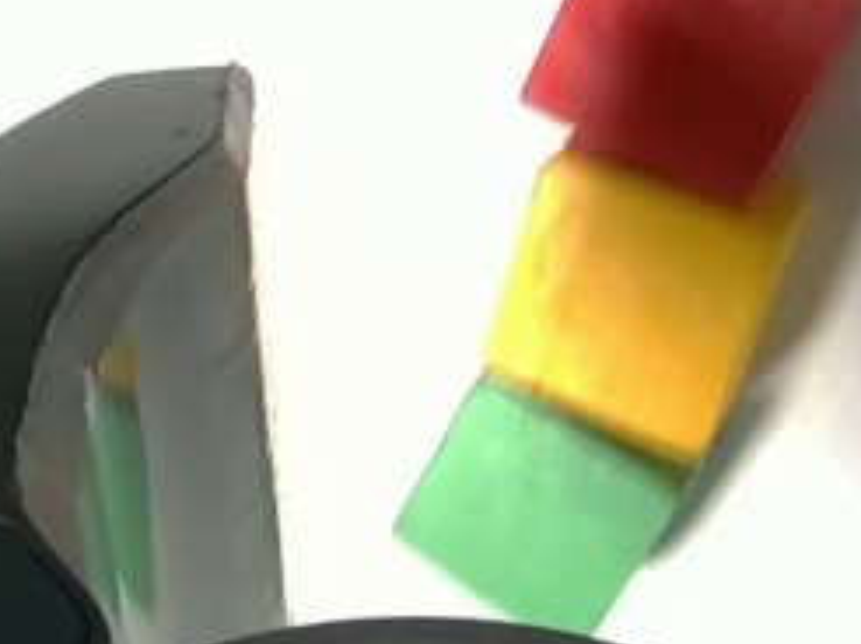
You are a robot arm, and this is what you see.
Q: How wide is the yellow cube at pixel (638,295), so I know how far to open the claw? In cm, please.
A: It's about 4.0cm across.
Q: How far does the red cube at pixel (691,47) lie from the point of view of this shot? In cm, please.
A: 20.9cm, roughly.
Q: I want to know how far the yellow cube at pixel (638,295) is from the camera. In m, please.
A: Close to 0.222m.
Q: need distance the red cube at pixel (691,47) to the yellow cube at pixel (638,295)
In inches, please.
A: 1.6in or so.
